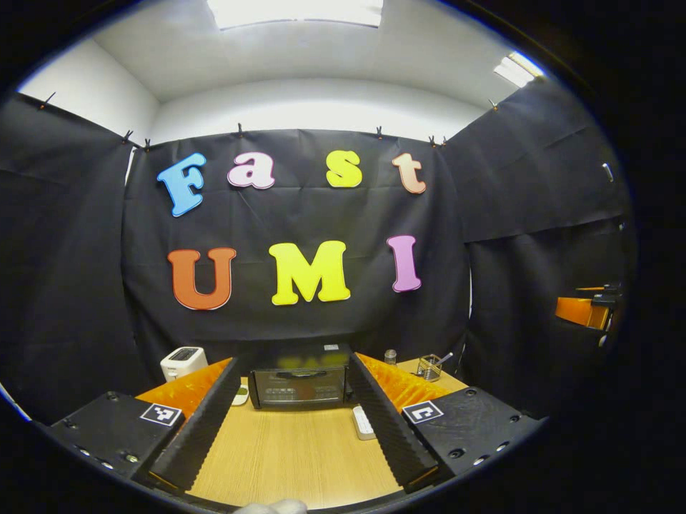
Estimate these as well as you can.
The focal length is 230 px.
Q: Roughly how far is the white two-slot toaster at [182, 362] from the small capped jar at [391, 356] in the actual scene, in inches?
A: I get 26.1 in.
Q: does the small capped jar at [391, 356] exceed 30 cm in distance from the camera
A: Yes.
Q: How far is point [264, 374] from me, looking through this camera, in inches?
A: Approximately 19.9 in.
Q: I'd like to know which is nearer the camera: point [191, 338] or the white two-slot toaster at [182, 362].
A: Pretty sure it's the white two-slot toaster at [182, 362].
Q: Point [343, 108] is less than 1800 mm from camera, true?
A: Yes.
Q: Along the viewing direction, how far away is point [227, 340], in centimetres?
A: 76.2 cm or so.
